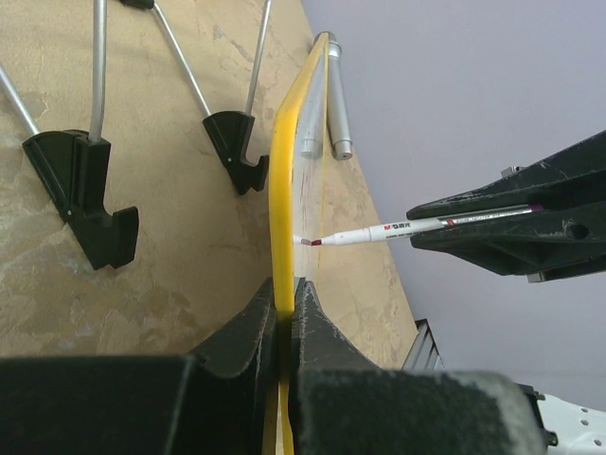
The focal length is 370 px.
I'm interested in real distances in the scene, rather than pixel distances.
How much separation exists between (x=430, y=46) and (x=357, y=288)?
1.427 ft

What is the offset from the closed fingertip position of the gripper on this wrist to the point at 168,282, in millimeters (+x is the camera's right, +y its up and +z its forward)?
(-80, -8, 82)

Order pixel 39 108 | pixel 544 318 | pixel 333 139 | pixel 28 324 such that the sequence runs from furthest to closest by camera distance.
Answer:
1. pixel 544 318
2. pixel 333 139
3. pixel 39 108
4. pixel 28 324

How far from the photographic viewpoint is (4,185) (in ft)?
0.552

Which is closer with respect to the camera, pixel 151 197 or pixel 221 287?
pixel 151 197

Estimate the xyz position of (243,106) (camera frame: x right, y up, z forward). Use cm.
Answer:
(-6.7, 12.7, 37.7)

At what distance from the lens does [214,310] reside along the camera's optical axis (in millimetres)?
256

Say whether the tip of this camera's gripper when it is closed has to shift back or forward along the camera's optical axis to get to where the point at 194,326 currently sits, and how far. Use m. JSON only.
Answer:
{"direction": "forward", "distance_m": 0.088}

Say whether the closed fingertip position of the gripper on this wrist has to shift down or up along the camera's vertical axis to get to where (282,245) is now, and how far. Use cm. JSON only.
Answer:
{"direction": "up", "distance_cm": 2.1}

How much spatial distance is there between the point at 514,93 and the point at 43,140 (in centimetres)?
63.5

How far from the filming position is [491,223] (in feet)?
0.661

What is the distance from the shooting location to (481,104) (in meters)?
0.603

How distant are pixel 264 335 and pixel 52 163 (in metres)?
0.151

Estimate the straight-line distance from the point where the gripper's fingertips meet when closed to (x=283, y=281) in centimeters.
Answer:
4.5

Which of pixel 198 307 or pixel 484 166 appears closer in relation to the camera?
pixel 198 307

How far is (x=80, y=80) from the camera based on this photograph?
0.725 ft

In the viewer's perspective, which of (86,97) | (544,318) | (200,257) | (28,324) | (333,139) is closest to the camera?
(28,324)

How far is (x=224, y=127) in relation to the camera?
1.001 ft

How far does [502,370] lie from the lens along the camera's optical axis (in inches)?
25.57

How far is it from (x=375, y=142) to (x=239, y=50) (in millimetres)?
342

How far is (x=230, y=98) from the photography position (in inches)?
14.15

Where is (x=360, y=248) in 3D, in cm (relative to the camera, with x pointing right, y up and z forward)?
(7.4, -2.6, 53.6)

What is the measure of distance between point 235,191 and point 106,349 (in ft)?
0.551

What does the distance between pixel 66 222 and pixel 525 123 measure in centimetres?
63.5

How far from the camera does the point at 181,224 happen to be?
25.5cm

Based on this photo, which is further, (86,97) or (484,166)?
(484,166)

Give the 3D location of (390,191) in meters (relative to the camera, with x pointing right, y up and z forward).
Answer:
(0.150, 0.071, 0.681)
